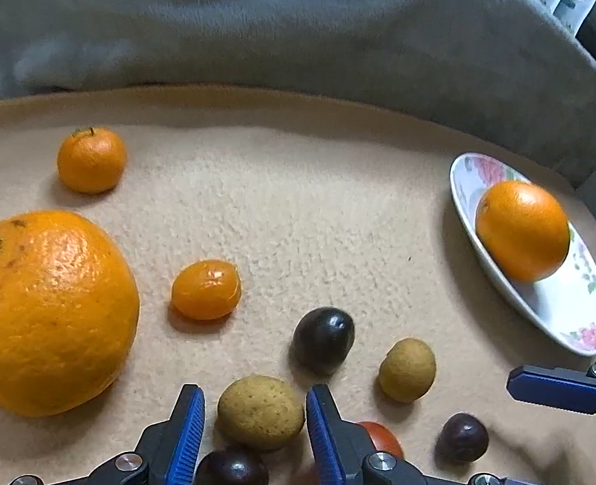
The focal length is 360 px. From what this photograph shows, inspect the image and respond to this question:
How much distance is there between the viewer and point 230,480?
90 millimetres

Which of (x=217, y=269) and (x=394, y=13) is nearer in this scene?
(x=217, y=269)

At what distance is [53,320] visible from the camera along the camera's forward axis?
0.249 ft

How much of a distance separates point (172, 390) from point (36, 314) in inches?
2.40

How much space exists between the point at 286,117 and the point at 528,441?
0.842 ft

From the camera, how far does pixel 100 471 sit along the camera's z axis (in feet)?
0.194

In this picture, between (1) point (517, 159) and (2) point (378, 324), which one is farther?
(1) point (517, 159)

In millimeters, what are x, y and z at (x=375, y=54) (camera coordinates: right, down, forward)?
(57, -134, 224)

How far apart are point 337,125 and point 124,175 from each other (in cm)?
15.6

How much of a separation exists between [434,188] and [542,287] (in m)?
0.115

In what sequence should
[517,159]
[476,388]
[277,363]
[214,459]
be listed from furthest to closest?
1. [517,159]
2. [476,388]
3. [277,363]
4. [214,459]

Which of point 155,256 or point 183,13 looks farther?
point 183,13

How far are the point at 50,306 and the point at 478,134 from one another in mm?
381

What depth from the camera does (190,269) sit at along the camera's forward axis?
136 millimetres

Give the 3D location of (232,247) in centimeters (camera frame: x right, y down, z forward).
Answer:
(-3.1, 0.2, 16.5)

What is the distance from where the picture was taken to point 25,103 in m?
0.172

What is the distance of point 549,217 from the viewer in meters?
0.177

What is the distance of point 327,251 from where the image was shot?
182 millimetres

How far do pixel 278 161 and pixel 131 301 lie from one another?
13.9 cm

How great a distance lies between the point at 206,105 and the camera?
0.226 m

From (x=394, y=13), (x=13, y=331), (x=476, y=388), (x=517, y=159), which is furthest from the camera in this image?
(x=517, y=159)

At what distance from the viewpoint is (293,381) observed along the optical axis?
0.439 feet

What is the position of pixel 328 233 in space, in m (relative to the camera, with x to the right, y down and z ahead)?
(0.016, -0.005, 0.191)
